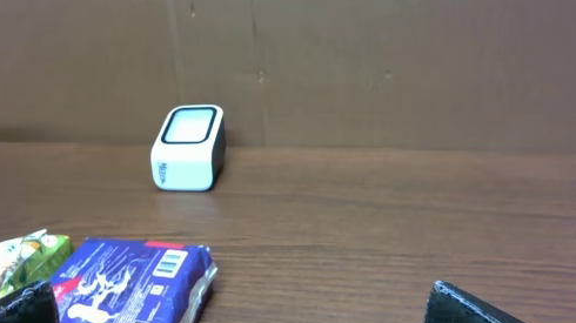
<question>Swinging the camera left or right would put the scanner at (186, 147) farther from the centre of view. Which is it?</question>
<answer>right</answer>
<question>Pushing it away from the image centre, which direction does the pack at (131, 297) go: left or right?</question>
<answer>left</answer>
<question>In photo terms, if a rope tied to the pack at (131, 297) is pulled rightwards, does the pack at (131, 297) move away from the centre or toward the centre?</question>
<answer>toward the centre</answer>
